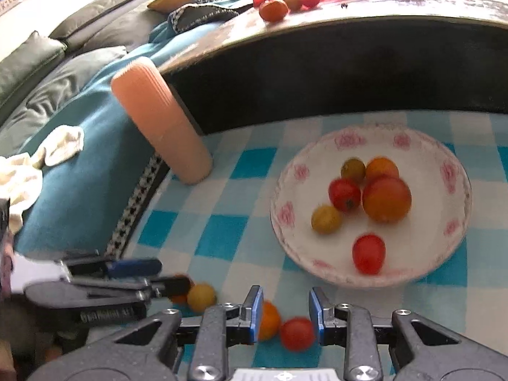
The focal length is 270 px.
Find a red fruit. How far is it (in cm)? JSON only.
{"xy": [298, 336], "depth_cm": 19.0}
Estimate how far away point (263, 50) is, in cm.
26.6
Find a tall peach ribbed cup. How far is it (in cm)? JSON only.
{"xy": [138, 85], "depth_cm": 23.4}
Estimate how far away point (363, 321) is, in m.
0.085
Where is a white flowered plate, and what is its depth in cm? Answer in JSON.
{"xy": [420, 242], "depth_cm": 20.3}
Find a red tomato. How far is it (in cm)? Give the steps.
Position in the image: (368, 252)
Endpoints: (369, 234), (369, 274)
Size in the image = 274 − 234 = 40 px
Actual size ≈ 3.1 cm
Distance = focal length × actual size ÷ size in the image = 270 × 3.1 ÷ 40 = 20.9 cm
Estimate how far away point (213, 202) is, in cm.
33.2
